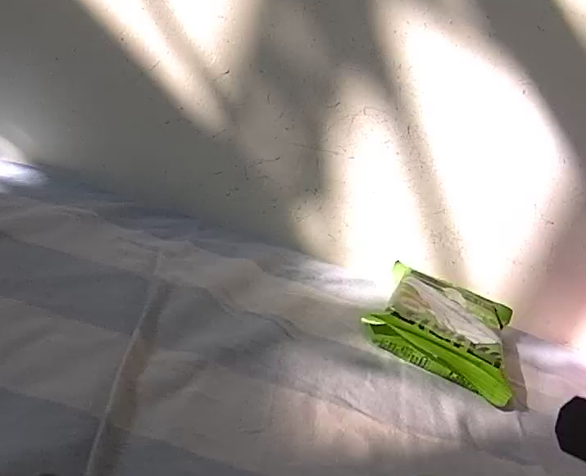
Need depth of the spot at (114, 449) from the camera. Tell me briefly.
From the viewpoint of this photo, the spot at (114, 449) is 20.4 centimeters away.
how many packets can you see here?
There is one packet.
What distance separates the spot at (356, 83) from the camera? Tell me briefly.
The distance between the lens and the spot at (356, 83) is 40.6 centimeters.
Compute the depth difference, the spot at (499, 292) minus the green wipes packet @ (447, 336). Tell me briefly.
The extra depth of the spot at (499, 292) over the green wipes packet @ (447, 336) is 12.7 centimeters.
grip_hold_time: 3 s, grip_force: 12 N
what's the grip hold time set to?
3 s
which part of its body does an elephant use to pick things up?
An elephant picks things up with its trunk.
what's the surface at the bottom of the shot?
It's a pale fabric with wide, faint stripes or checks, next to a light wall.
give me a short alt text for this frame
Crinkly packet by a sunlit wall
